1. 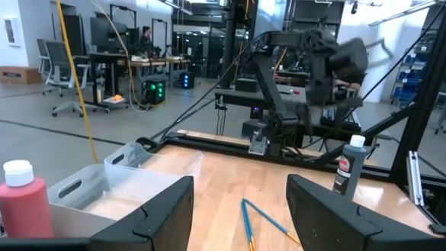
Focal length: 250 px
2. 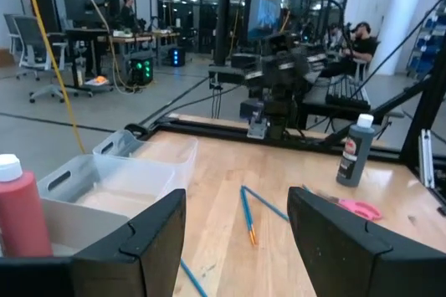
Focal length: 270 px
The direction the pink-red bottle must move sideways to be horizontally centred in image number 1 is right.
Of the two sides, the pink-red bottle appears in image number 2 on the left.
